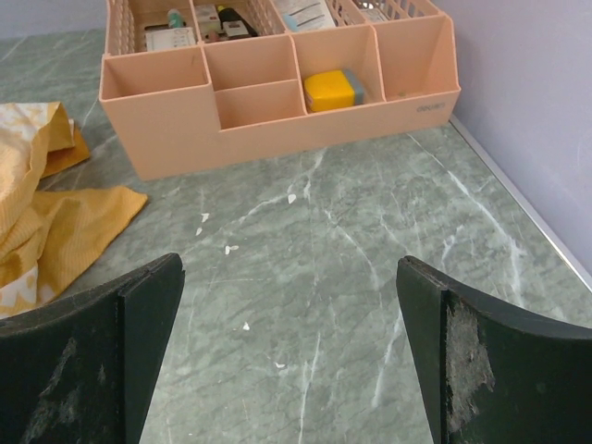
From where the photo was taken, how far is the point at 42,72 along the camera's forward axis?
44.6 centimetres

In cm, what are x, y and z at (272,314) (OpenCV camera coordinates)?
(-2.2, 6.8, 26.2)

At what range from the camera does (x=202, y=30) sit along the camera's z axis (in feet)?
1.522

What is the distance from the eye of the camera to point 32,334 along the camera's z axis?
0.065m

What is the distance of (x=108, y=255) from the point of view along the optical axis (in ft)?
0.950

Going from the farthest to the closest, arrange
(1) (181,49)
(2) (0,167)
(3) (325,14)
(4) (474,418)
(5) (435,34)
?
(3) (325,14)
(5) (435,34)
(1) (181,49)
(2) (0,167)
(4) (474,418)

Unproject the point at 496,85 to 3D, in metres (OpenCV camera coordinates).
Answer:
(0.208, -0.144, 0.387)

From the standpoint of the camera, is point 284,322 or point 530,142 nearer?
point 284,322

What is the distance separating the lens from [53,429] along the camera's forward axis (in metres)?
0.070

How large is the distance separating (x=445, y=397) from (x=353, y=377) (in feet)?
0.483

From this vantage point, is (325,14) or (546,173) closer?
(546,173)

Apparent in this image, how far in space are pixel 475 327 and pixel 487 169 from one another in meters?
0.314

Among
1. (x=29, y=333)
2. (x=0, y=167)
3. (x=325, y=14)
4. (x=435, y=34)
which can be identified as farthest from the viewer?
(x=325, y=14)

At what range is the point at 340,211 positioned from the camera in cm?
32.0

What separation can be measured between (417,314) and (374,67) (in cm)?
29.4

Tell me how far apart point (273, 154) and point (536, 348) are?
315 mm

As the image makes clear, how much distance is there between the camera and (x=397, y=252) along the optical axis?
0.296m

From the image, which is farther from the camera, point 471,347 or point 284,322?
point 284,322

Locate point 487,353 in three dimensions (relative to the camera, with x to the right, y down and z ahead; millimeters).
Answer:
(40, 29, 79)

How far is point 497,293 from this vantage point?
0.274m

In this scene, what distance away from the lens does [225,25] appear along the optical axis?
0.435 metres

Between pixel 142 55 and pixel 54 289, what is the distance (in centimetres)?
20.1

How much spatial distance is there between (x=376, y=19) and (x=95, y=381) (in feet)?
1.606
